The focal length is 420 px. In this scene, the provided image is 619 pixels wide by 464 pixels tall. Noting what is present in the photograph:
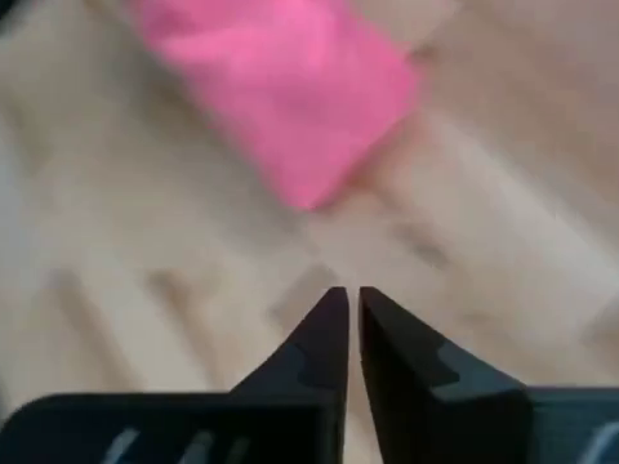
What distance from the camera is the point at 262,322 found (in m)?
0.21

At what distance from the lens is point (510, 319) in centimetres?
17.4

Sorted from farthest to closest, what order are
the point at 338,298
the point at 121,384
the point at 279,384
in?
1. the point at 121,384
2. the point at 338,298
3. the point at 279,384

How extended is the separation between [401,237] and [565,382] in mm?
88

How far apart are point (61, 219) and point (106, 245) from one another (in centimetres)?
4.5

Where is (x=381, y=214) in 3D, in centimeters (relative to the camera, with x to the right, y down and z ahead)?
(3.4, -0.8, 20.0)

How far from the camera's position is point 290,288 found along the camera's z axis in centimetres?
21.1

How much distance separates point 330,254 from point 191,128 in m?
0.12

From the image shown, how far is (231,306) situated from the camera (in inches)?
8.68

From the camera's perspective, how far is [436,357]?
6.7 cm

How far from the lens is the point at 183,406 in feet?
0.11

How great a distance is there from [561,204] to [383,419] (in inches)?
5.57

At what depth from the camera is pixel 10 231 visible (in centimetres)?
28.9

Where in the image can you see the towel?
[281, 89]

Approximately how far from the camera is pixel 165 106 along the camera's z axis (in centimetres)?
25.8

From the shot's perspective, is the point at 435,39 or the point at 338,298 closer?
the point at 338,298

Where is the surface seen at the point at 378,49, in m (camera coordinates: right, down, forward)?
(0.035, -0.092, 0.209)
